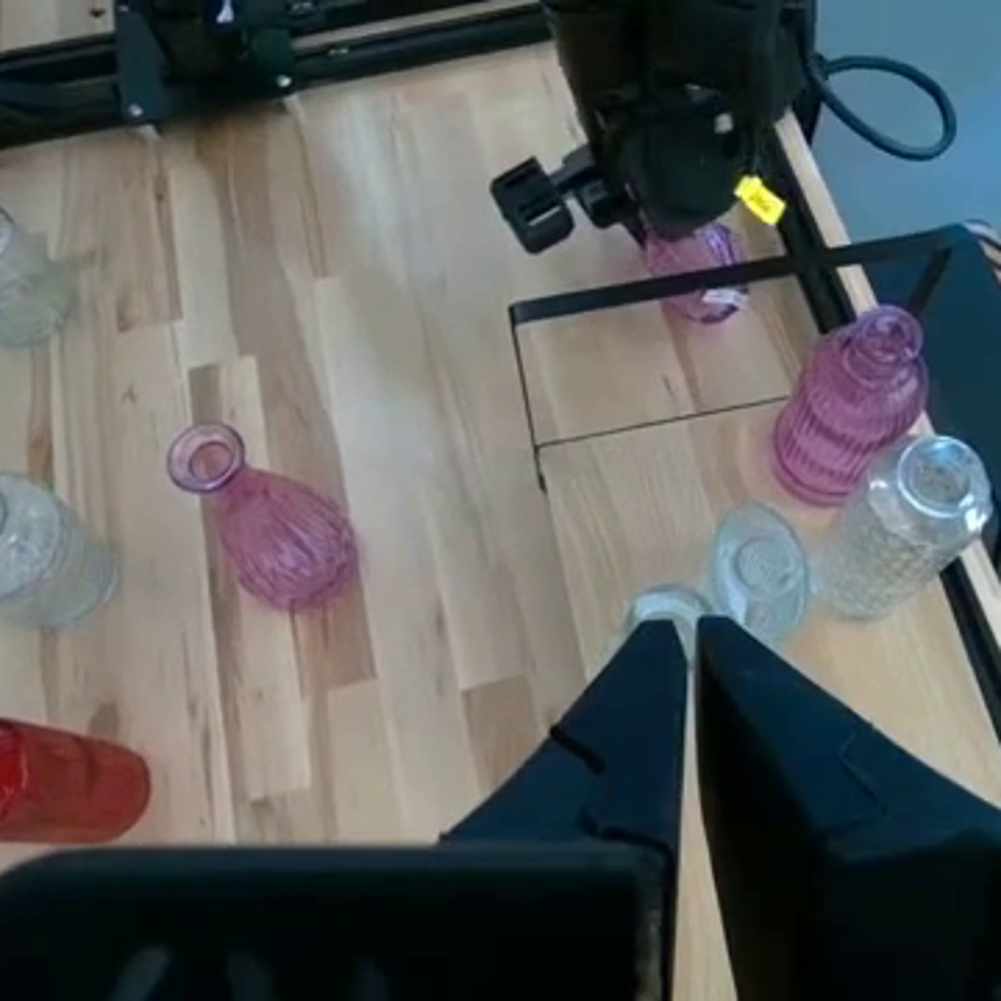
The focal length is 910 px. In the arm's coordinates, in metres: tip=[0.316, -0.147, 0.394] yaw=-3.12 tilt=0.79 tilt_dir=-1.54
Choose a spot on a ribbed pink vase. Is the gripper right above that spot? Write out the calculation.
Ribbed pink vase: at (852, 412)
Going straight down, the gripper lands at: (626, 854)
Offset right in the image ≈ 0.103 m
Offset up in the image ≈ 0.185 m
Image right, in the arm's axes = (cos(yaw), sin(yaw)) = (cos(-3.12), sin(-3.12)) = (-1.000, -0.022)
Image up, in the arm's axes = (-sin(yaw), cos(yaw)) = (0.022, -1.000)
Move = offset right × image right + offset up × image up = 0.103 × (-1.000, -0.022) + 0.185 × (0.022, -1.000) = (-0.099, -0.187) m
Target = tip + move = (0.316, -0.147) + (-0.099, -0.187) = (0.217, -0.334) m
Length of the move = √((-0.099)² + (-0.187)²) = 0.212 m
Lined up (within 0.02 m)? 0.212 ≥ 0.02, so no
